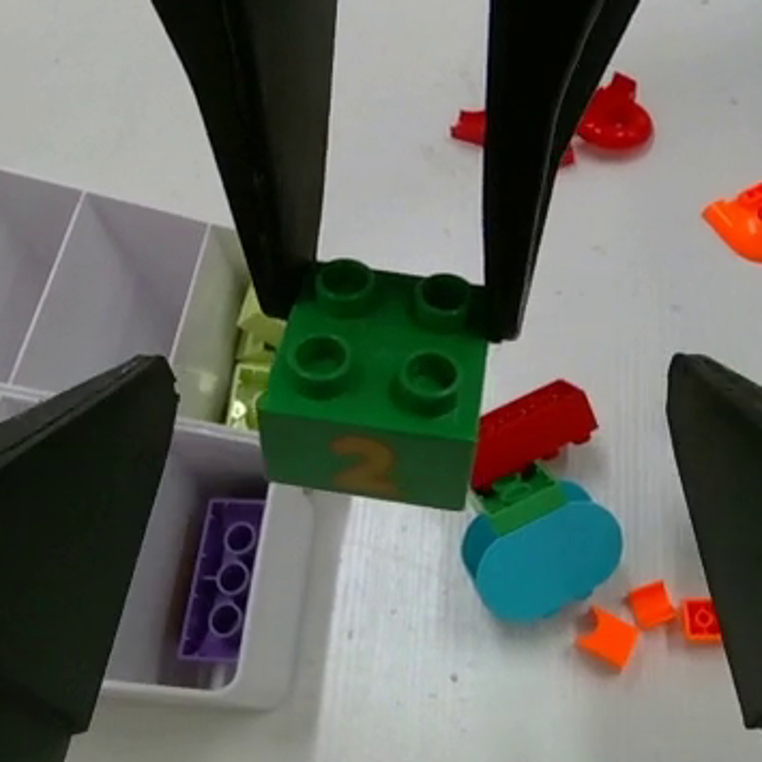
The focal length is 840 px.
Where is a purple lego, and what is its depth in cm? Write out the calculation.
Pixel: (213, 623)
Edge pixels: (206, 662), (236, 501)
Span in the image = √((236 − 206)² + (662 − 501)²) = 164 px
Real span ≈ 6.2 cm
Depth = focal length × real span / span in the image = 840 × 6.2 / 164 = 31.8 cm
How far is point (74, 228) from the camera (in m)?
0.35
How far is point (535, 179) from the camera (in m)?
0.11
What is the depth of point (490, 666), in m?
0.35
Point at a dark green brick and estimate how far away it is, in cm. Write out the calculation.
Pixel: (370, 404)
Edge pixels: (357, 493), (390, 274)
Span in the image = √((390 − 357)² + (493 − 274)²) = 221 px
Real span ≈ 3.4 cm
Depth = focal length × real span / span in the image = 840 × 3.4 / 221 = 12.9 cm
